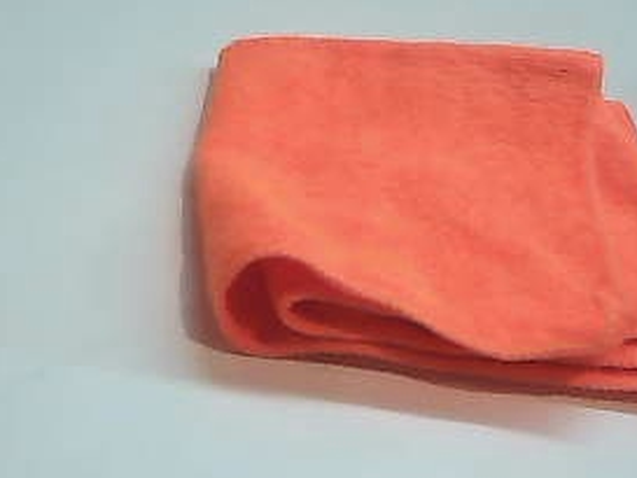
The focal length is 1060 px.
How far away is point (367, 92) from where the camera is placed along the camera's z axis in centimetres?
37.6

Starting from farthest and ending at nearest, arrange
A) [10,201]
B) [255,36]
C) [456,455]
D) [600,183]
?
[255,36] → [600,183] → [10,201] → [456,455]

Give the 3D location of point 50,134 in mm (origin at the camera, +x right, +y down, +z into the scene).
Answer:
(-90, -35, 351)

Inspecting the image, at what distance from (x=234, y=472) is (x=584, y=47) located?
0.294m

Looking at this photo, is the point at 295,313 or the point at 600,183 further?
the point at 600,183

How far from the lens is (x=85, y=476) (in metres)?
0.249

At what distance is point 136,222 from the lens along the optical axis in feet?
1.062

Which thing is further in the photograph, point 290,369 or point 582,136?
point 582,136

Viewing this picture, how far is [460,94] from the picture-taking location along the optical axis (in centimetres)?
37.9

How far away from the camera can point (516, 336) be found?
0.292 meters

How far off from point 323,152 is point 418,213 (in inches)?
1.56

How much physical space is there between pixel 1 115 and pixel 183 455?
0.154 m

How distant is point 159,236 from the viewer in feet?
1.052

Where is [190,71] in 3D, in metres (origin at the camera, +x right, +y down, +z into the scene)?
(-0.049, -0.064, 0.398)

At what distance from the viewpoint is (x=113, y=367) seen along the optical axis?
0.907 feet

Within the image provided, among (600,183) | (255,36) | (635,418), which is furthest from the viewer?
(255,36)

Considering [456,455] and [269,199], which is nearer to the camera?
[456,455]

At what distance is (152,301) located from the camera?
0.298 meters

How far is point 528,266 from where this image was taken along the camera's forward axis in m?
0.320

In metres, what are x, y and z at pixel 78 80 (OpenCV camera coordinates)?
(-0.087, -0.058, 0.380)

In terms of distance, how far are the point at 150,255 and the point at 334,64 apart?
113 millimetres

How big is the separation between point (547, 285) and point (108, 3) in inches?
8.66

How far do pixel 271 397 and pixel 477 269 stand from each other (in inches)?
3.02
